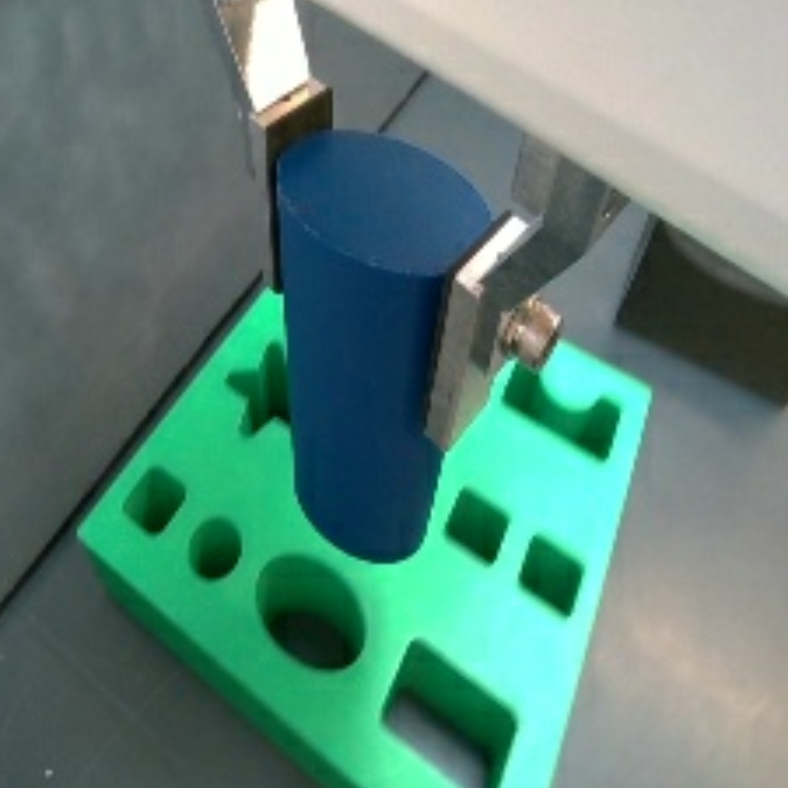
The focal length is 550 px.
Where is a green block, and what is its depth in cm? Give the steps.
Location: (432, 695)
Edges: (98, 505), (589, 635)
Apparent span = √((589 − 98)² + (635 − 505)²) = 508 px
Physical span ≈ 24.0 cm
Distance = focal length × physical span ÷ apparent span = 550 × 24.0 ÷ 508 = 26.0 cm
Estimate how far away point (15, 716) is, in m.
0.28
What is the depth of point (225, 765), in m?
0.27
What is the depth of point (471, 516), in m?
0.29
